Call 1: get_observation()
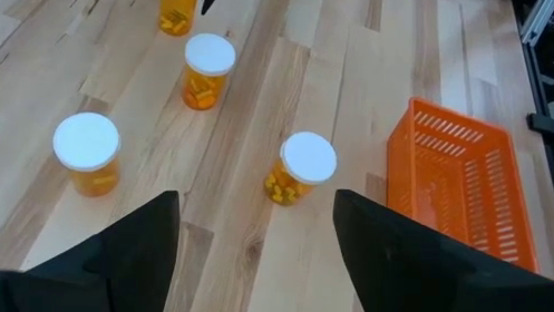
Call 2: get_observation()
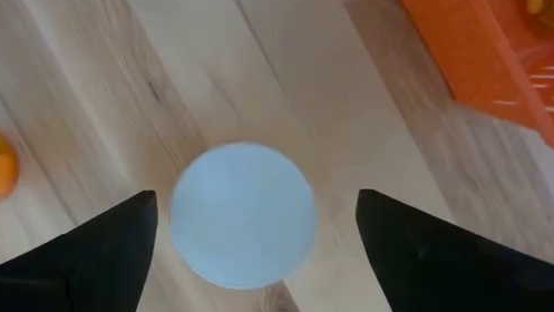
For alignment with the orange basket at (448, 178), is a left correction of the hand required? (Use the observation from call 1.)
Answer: no
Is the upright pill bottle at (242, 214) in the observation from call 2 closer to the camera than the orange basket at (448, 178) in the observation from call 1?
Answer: yes
